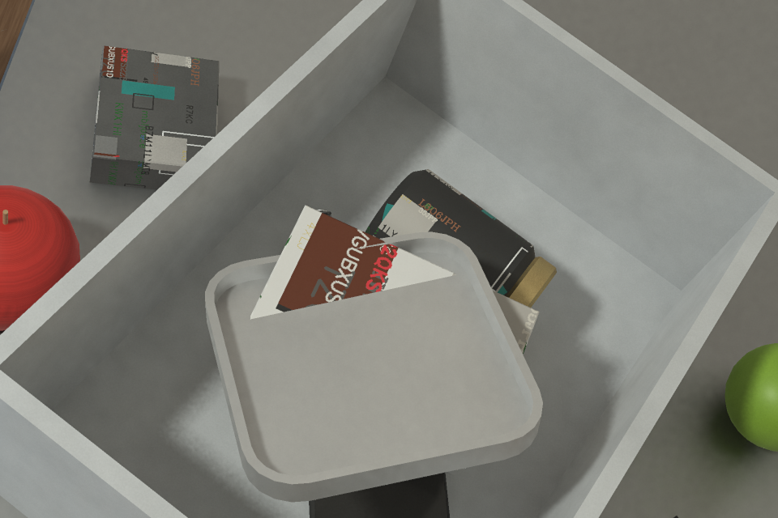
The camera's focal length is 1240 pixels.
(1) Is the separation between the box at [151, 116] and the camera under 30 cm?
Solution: no
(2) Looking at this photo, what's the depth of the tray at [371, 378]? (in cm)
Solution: about 58.4 cm
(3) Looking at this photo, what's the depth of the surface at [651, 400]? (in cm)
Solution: about 61.1 cm
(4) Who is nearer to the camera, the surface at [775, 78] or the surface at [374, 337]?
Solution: the surface at [374, 337]
